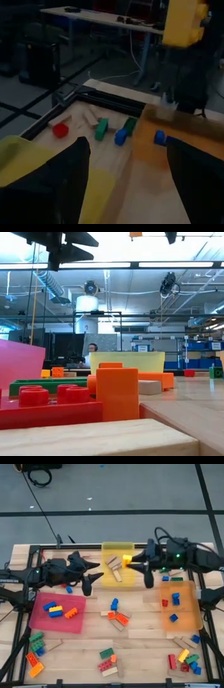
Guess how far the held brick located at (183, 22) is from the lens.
roughly 5.7 inches

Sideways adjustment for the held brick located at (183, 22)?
right 1.6 inches

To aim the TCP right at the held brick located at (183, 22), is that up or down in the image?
up

